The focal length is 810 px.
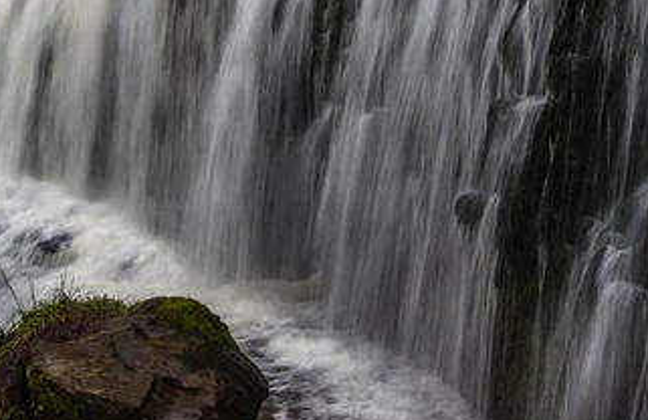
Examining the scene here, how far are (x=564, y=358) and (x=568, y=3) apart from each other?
2258 mm

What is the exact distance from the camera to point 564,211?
524cm

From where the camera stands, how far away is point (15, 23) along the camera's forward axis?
12.9 m

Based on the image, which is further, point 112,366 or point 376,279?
point 376,279

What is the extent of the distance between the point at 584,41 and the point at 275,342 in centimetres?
359

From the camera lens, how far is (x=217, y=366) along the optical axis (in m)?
4.50

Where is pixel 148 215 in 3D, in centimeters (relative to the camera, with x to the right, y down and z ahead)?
(-226, 7, 1020)

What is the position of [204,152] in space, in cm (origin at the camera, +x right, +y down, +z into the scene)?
(-143, -69, 959)

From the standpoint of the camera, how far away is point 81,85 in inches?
456

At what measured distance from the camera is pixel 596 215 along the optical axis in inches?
201

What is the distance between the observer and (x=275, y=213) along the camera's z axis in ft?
29.1

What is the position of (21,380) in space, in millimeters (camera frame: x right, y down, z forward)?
(-1786, 1010, 4617)

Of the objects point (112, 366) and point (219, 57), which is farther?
point (219, 57)

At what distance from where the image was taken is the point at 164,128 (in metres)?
10.4

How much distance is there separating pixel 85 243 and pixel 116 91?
8.44 ft

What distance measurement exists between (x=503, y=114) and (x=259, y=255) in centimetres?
380

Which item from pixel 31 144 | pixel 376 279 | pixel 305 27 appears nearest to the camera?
pixel 376 279

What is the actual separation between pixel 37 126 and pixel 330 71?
5736 mm

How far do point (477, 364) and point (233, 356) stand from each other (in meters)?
2.10

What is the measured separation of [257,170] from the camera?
9.05m

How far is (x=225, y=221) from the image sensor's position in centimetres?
917

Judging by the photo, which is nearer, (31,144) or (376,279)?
(376,279)

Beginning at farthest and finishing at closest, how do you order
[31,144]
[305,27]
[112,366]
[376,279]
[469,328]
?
[31,144], [305,27], [376,279], [469,328], [112,366]
